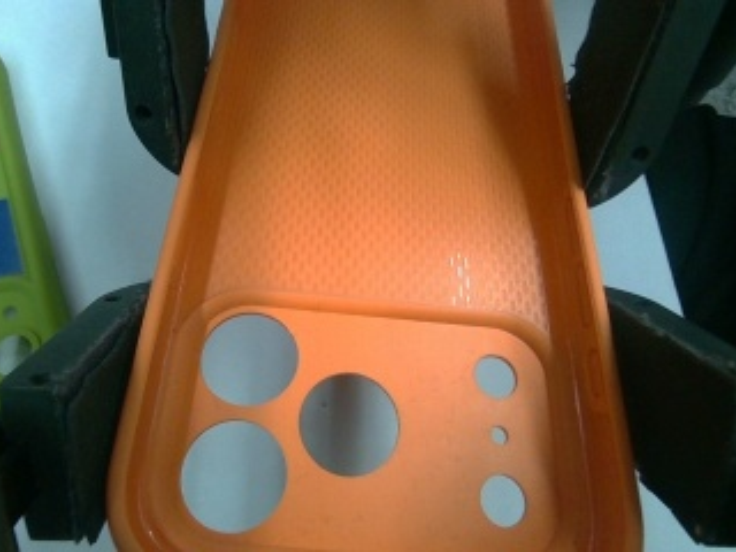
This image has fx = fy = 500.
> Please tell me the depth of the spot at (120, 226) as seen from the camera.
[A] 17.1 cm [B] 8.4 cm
[A] 17.1 cm
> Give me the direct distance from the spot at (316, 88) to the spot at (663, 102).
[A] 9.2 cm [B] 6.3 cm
[B] 6.3 cm
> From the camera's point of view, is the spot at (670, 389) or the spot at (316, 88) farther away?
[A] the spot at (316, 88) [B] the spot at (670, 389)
[A] the spot at (316, 88)
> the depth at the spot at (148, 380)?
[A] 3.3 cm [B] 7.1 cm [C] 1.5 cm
[B] 7.1 cm
